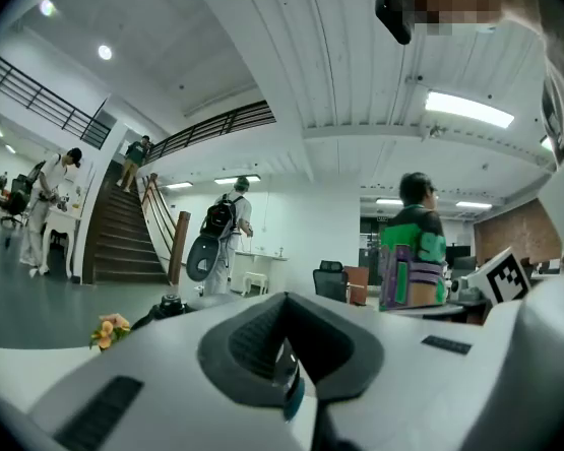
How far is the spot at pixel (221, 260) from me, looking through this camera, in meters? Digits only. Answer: 1.53
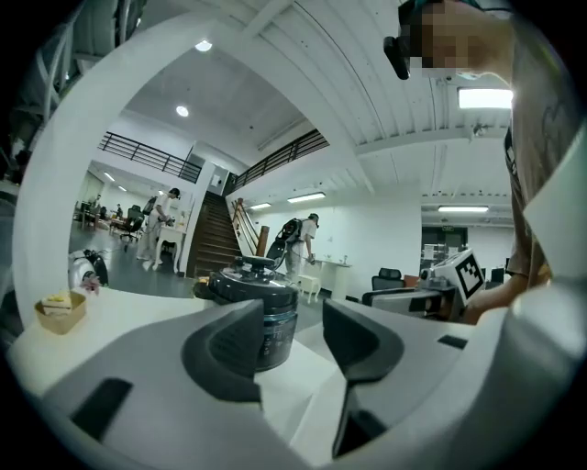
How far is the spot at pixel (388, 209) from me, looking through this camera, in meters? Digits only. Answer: 2.49
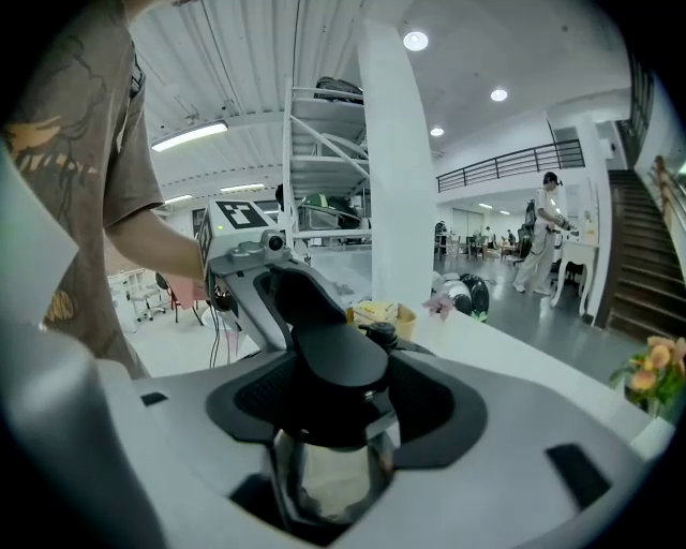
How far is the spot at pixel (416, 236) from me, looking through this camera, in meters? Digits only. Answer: 0.71
